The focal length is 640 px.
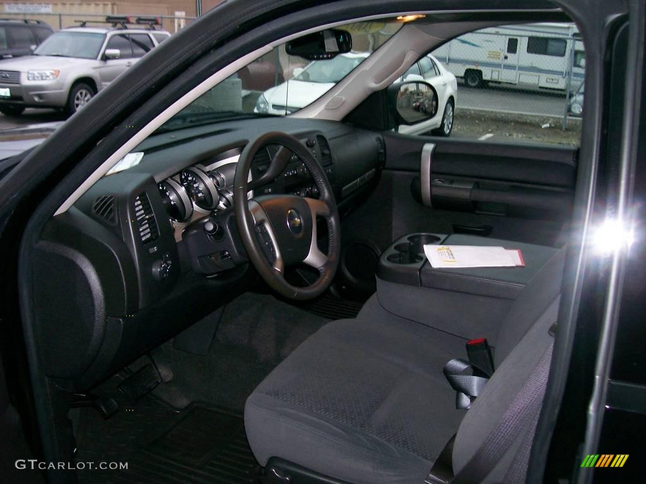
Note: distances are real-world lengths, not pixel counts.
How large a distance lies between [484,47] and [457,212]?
2107 mm

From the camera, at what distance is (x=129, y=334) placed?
74.8 inches

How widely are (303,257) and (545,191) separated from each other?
144cm

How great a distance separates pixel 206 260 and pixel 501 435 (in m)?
1.20

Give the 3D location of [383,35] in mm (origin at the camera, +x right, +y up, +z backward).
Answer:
(282, 956, -2957)

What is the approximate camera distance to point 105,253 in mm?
1713

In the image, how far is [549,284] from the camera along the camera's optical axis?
1581 millimetres

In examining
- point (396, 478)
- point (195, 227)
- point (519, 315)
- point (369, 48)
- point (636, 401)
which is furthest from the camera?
point (369, 48)

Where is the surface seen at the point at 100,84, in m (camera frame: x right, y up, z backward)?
(-3.40, 2.42, -9.78)

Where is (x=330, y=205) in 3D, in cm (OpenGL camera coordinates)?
(3, 13, -221)

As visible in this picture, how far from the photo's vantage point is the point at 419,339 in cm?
210

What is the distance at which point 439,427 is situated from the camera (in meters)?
1.64

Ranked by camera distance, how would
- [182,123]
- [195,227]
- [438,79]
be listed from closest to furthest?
[195,227]
[182,123]
[438,79]

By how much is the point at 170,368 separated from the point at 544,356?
1855 millimetres

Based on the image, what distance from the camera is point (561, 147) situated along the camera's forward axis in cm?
304

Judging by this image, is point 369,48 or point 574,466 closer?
point 574,466

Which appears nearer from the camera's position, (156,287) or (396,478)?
(396,478)

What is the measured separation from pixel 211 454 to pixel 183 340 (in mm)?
667

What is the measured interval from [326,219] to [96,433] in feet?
3.73

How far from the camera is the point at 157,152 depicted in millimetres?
2227

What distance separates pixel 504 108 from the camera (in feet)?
15.9

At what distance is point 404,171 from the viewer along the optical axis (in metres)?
3.32

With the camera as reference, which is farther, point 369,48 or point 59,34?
point 59,34
